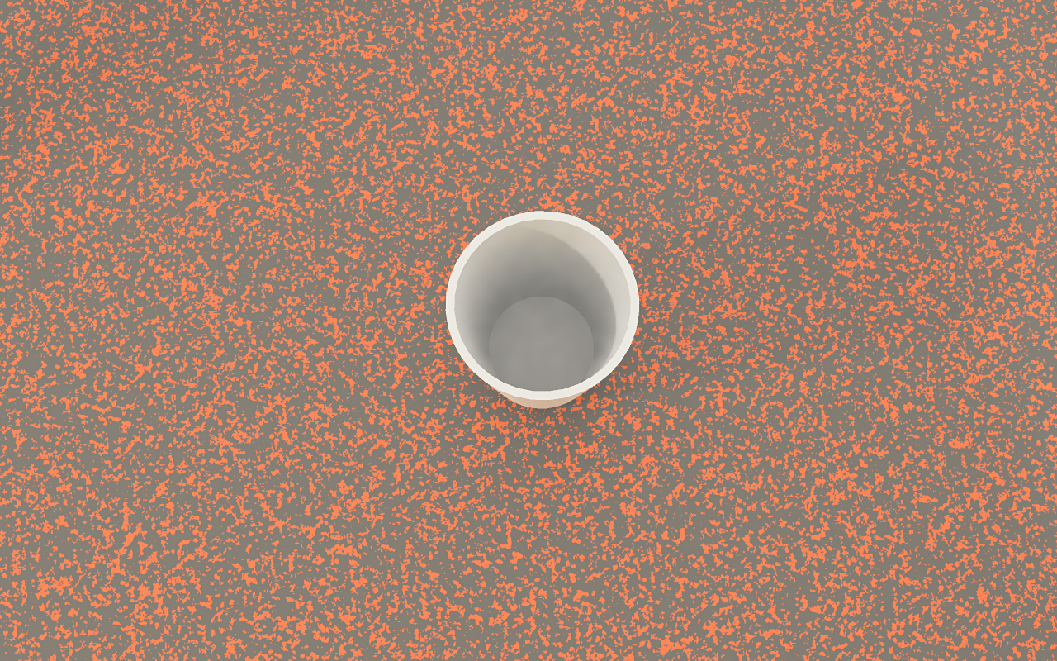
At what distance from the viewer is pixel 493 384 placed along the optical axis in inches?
22.86

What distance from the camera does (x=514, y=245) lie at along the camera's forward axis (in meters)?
0.611

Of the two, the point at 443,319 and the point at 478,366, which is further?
the point at 443,319

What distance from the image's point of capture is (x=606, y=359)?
60.4cm

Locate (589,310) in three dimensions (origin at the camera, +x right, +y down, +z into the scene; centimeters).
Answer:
(2.3, -0.8, 65.2)

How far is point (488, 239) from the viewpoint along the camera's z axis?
1.945ft

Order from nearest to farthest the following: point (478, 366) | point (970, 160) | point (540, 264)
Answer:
point (478, 366) < point (540, 264) < point (970, 160)

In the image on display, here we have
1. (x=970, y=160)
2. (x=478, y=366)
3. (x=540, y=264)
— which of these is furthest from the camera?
(x=970, y=160)

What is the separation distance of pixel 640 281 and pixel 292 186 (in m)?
0.145

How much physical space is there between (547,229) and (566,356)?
7.6cm

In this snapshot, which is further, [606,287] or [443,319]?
[443,319]

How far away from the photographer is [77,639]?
2.109 ft

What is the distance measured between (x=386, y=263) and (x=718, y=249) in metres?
0.132

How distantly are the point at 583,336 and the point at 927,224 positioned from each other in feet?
0.478

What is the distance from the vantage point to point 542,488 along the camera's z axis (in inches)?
25.76

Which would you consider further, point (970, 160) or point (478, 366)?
point (970, 160)

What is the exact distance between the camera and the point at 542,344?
0.662m

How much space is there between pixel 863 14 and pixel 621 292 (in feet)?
0.598

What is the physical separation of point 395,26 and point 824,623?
0.963 feet

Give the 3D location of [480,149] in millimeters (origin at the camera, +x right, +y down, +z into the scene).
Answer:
(-20, -73, 682)

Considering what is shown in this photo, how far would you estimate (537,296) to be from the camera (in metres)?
0.665

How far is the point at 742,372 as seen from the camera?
0.663 metres

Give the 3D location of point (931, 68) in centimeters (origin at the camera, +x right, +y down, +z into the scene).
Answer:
(16.4, -10.7, 68.9)
